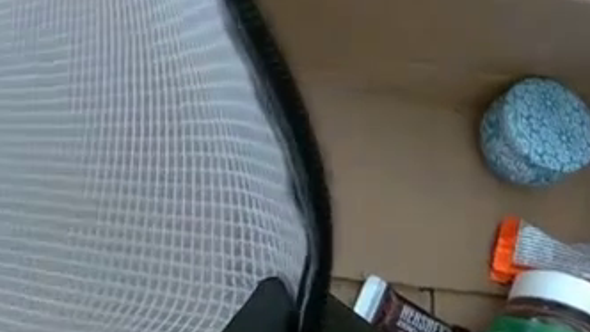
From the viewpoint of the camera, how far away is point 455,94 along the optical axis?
387 mm

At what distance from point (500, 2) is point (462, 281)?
0.515 feet

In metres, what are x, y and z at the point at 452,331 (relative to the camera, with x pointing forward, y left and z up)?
(0.338, -0.090, -0.096)

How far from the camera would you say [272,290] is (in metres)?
0.10

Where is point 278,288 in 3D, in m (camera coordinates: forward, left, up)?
(0.099, 0.003, -0.021)

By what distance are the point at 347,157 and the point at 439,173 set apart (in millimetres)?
61

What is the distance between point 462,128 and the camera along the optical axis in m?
0.39

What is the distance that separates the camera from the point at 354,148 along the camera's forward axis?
36.2 cm

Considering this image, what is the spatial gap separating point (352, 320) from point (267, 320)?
1.3 cm

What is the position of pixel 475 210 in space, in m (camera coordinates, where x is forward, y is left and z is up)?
(0.370, -0.110, -0.028)

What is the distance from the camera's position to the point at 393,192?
35.9cm

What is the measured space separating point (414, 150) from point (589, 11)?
0.12 m

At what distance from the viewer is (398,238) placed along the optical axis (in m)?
0.35

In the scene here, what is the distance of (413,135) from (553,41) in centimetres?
9.2

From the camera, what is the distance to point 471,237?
0.36 meters

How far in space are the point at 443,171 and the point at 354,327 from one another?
303 mm

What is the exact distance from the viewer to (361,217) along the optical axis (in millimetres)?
348

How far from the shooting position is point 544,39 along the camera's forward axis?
33.7 cm
